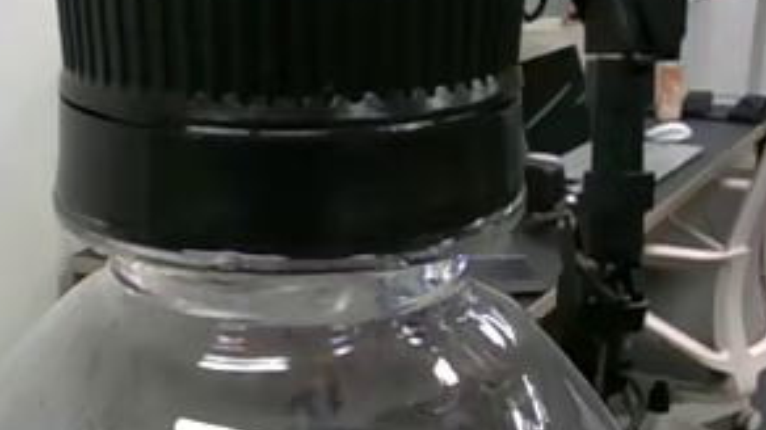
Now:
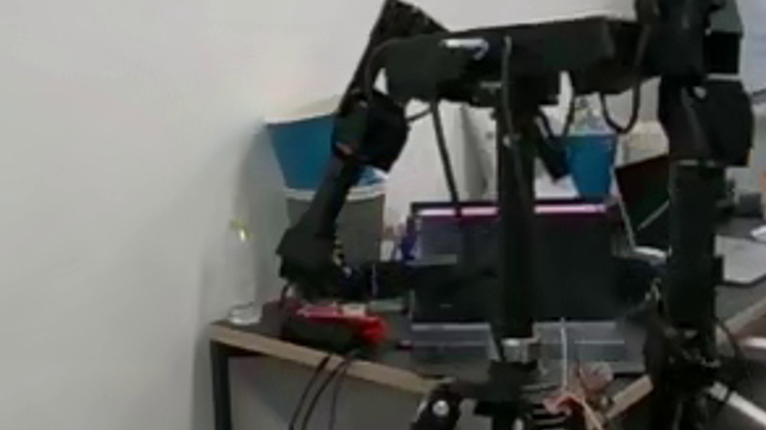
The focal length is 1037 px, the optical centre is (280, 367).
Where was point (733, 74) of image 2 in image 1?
out of view
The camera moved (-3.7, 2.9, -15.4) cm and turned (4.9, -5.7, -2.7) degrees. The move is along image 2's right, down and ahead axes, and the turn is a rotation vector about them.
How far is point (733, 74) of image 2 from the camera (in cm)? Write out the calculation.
In image 1: out of view, so can't triangulate
Depth by eye ~ 72.3 cm
